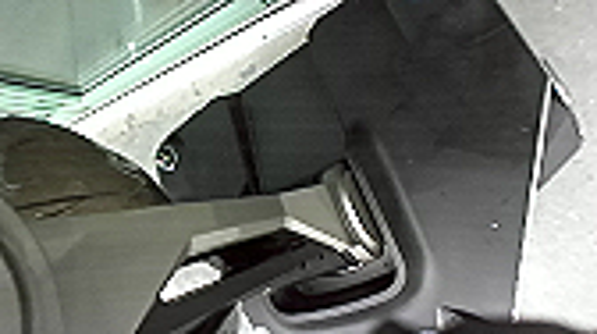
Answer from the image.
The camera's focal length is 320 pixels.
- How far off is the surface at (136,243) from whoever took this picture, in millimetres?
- About 178 mm.
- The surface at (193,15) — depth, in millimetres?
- Around 824 mm.
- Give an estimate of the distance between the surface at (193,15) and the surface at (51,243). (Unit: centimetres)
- About 81.7 cm.
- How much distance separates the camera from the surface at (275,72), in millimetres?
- Somewhere near 576 mm.
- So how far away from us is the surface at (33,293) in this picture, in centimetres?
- That's 11.9 cm.
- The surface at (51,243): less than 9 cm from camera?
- nope
